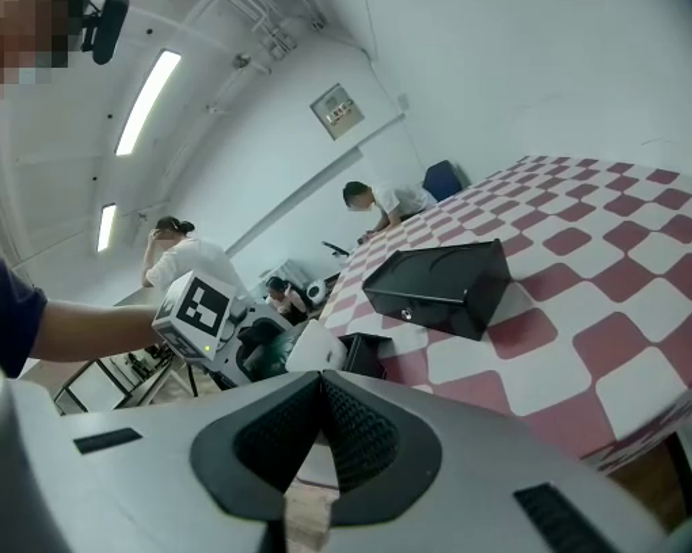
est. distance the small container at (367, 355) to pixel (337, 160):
2085 millimetres
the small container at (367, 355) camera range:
281 millimetres
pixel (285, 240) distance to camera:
2444 millimetres
